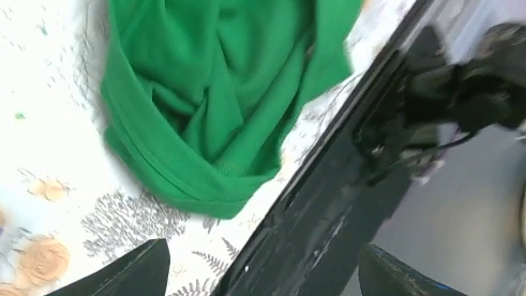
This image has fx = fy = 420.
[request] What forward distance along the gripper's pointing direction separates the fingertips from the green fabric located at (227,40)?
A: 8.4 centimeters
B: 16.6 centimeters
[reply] B
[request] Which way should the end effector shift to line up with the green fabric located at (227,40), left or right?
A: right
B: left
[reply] B
